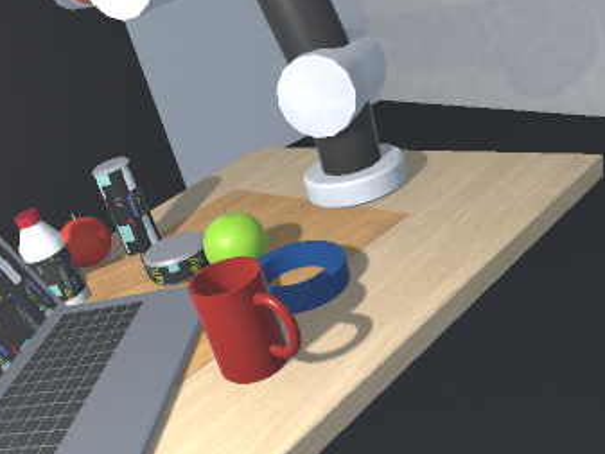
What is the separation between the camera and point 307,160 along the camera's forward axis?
102.0cm

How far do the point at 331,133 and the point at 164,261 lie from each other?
10.03 inches

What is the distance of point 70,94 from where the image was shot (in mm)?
1210

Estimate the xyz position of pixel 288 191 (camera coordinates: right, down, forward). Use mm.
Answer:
(-24, -52, 924)

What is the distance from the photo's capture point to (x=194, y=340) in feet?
2.013

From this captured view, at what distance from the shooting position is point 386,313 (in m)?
0.581

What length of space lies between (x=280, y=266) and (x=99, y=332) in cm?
21.6

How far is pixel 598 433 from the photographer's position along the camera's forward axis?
4.994 ft

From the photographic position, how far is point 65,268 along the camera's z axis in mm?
740

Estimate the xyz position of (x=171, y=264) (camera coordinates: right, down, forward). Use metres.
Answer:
(-0.157, 0.045, 0.725)

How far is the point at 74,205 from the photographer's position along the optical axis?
1.238 metres

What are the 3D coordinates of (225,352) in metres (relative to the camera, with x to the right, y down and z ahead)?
(-0.067, 0.108, 0.524)

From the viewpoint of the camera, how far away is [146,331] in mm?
635

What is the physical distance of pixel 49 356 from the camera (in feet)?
2.090
